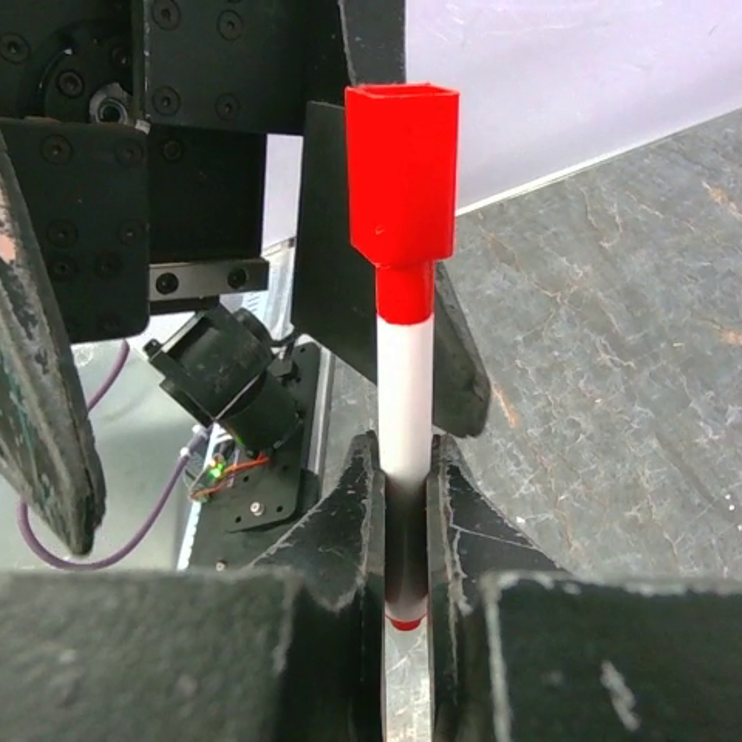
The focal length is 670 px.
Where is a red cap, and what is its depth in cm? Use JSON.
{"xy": [401, 116], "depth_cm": 8.8}
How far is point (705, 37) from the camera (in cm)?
65.7
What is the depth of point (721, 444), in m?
0.426
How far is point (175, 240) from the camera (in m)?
0.178
